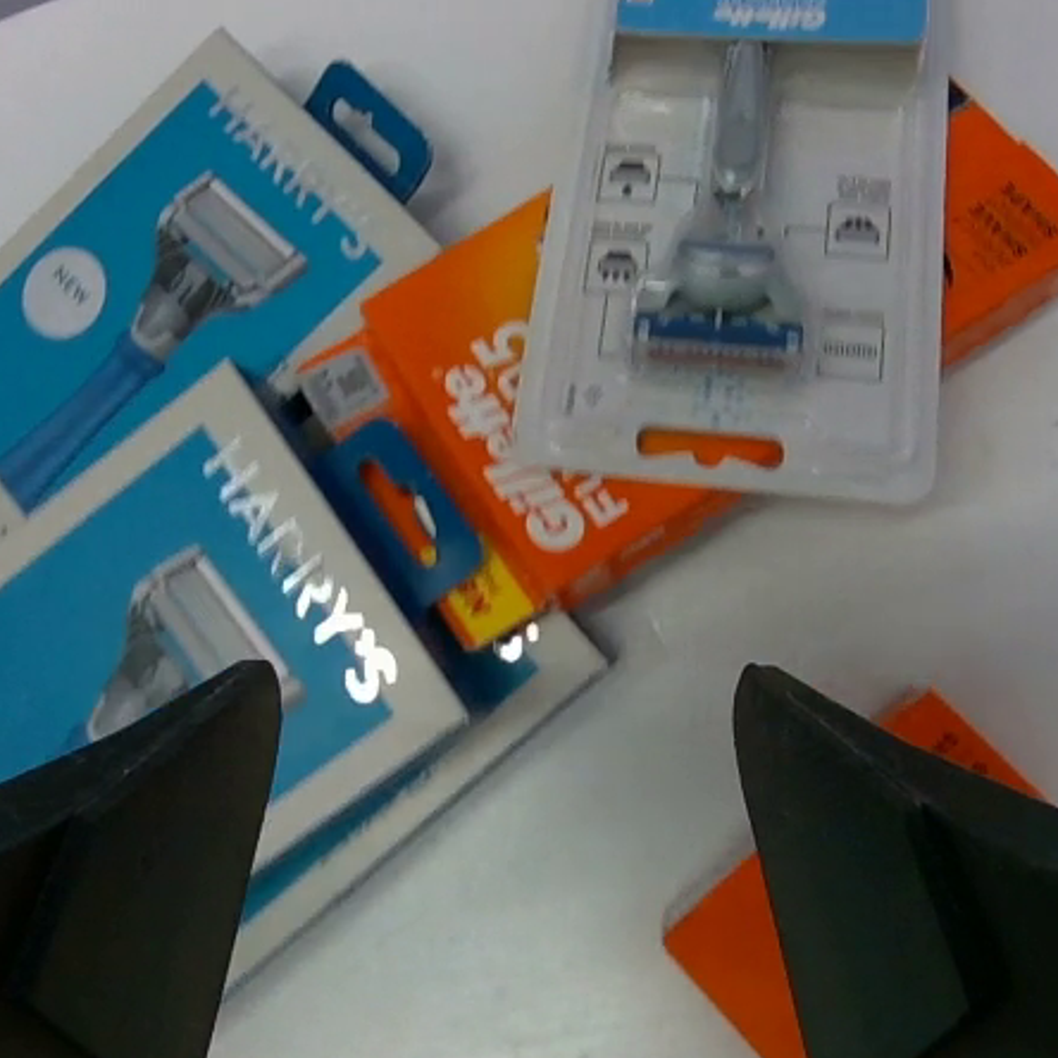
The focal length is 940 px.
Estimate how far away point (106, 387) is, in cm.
28.7
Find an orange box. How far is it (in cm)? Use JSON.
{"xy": [720, 942], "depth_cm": 24.7}
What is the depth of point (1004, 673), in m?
0.262
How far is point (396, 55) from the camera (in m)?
0.318
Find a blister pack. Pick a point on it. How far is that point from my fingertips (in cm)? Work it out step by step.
Where the fingertips would meet: pixel (489, 670), depth: about 14.9 cm
Blister pack: pixel (737, 306), depth: about 23.1 cm
Forward = object depth - fingertip depth = 23.1 - 14.9 = 8.2 cm
Right of the fingertips: about 6.0 cm
Down from the fingertips: about -7.9 cm
Distance = sqrt(forward^2 + right^2 + down^2) = sqrt(8.2^2 + 6.0^2 + (-7.9)^2) = 12.9 cm
